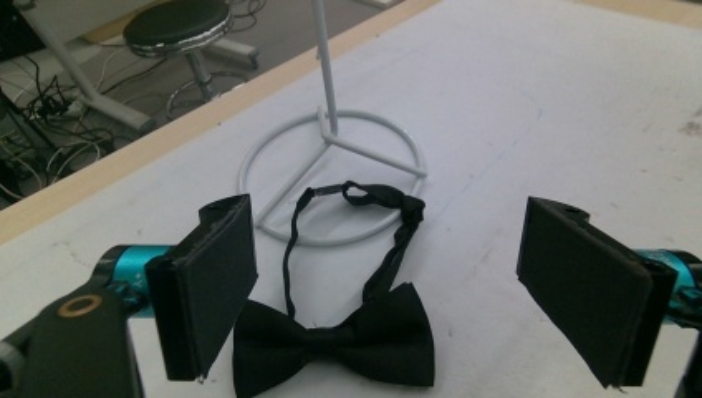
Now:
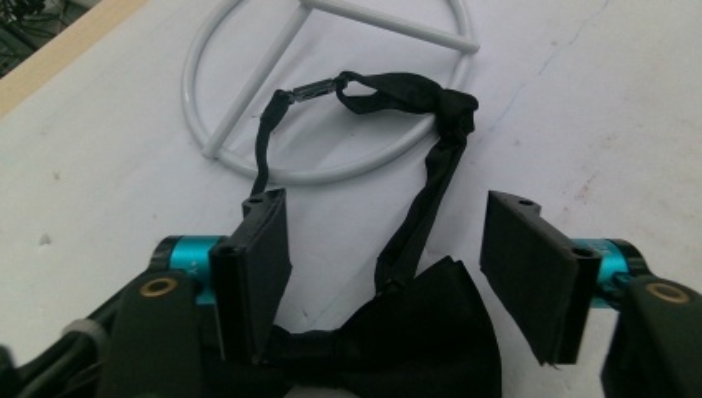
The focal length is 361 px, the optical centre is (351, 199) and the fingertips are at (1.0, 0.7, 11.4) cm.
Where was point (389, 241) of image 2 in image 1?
[370, 277]
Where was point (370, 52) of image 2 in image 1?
[362, 172]
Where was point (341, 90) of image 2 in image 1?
[346, 191]
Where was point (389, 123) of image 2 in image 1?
[373, 213]
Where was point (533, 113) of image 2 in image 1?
[458, 213]
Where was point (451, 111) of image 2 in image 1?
[409, 208]
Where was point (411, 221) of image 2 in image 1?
[384, 265]
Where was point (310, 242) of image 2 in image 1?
[320, 281]
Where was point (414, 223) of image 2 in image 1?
[386, 266]
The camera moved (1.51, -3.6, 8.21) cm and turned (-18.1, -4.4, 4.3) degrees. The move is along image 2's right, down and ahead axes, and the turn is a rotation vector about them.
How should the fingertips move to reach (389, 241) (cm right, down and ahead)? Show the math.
Match in image 1: (370, 277)
Lens distortion: small
Corrected for the turn = (370, 277) rotated by (18.1, 4.4, -4.3) degrees = (399, 159)
Disparity in y = 159 − 241 = -82 px
Pixels from centre = 159 − 199 = -40 px
Depth = (focal length × move down − pixels from centre × move ahead) ÷ disparity = (361 × (-3.6) − (-40) × 8.21) ÷ (-82) = (-1299.6 − (-328.4)) ÷ (-82) = -971.2 ÷ (-82) = 11.8 cm
Right of the camera = (x − centre x) × depth ÷ focal length = (389 − 351) × 11.8 ÷ 361 = 1.2 cm
Down from the camera = (y − centre y) × depth ÷ focal length = (241 − 199) × 11.8 ÷ 361 = 1.4 cm
Offset = (right, down, depth) − fingertips = (1.2, 1.4, 11.8) − (1.0, 0.7, 11.4) = (0.2, 0.7, 0.4) cm
Between the fingers? yes
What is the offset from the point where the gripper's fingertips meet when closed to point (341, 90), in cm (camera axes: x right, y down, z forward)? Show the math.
Match in image 1: (346, 191)
Lens distortion: small
Corrected for the turn = (346, 191) rotated by (18.1, 4.4, -4.3) degrees = (369, 71)
Disparity in x = 369 − 341 = 28 px
Pixels from centre = 369 − 351 = 18 px
Depth = (focal length × move right − pixels from centre × move ahead) ÷ disparity = (361 × 1.51 − 18 × 8.21) ÷ 28 = (545.11 − 147.78) ÷ 28 = 397.33 ÷ 28 = 14.2 cm
Right of the camera = (x − centre x) × depth ÷ focal length = (341 − 351) × 14.2 ÷ 361 = -0.4 cm
Down from the camera = (y − centre y) × depth ÷ focal length = (90 − 199) × 14.2 ÷ 361 = -4.3 cm
Offset = (right, down, depth) − fingertips = (-0.4, -4.3, 14.2) − (1.0, 0.7, 11.4) = (-1.4, -5.0, 2.8) cm
Between the fingers? no
